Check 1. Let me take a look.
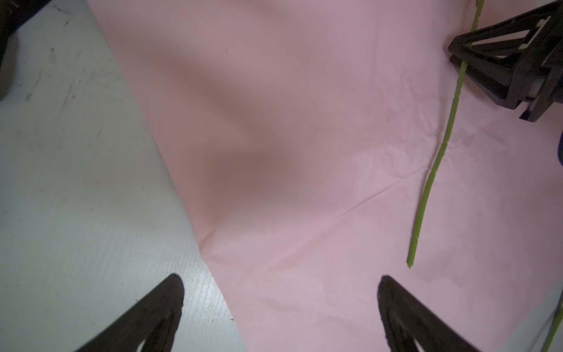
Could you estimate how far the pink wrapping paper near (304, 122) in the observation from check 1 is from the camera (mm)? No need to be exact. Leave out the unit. 193
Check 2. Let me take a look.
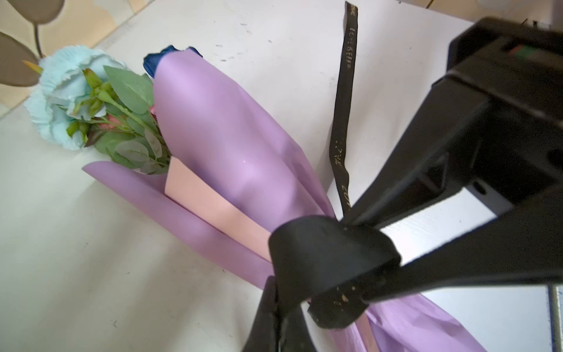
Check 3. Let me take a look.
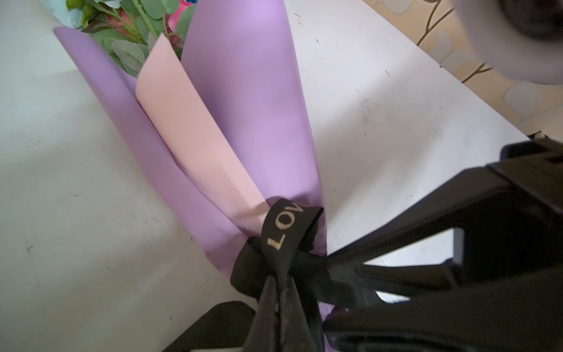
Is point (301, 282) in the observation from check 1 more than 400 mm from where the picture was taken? no
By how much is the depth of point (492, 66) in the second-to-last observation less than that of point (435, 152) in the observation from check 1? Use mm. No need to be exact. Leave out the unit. 167
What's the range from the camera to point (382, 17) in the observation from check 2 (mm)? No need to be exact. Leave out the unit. 393
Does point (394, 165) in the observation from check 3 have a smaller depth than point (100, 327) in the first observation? no
